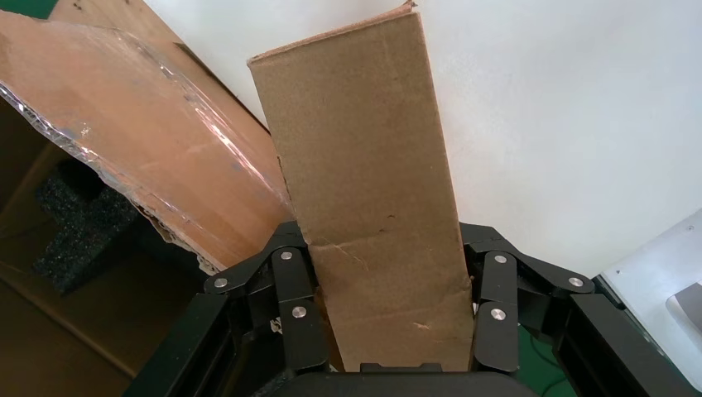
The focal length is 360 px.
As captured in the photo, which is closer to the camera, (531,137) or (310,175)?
(310,175)

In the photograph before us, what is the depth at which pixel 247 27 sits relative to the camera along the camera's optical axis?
0.255 metres

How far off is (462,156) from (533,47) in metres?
0.091

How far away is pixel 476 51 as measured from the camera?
0.259 m

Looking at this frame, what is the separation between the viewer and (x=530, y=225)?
0.307m

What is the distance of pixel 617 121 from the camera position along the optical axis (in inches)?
10.72

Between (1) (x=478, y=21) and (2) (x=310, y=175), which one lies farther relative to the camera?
(1) (x=478, y=21)

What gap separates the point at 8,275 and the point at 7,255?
0.016 metres

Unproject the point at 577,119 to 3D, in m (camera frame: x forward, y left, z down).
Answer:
(0.273, -0.172, -0.064)

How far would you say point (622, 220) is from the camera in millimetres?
301

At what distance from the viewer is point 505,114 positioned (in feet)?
0.901

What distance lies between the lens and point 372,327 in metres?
0.131

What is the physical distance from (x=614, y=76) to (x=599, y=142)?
49 millimetres

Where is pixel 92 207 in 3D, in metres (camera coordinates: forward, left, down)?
(0.262, 0.191, 0.003)

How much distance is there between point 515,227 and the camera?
30.7 centimetres

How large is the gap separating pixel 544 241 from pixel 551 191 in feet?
0.150
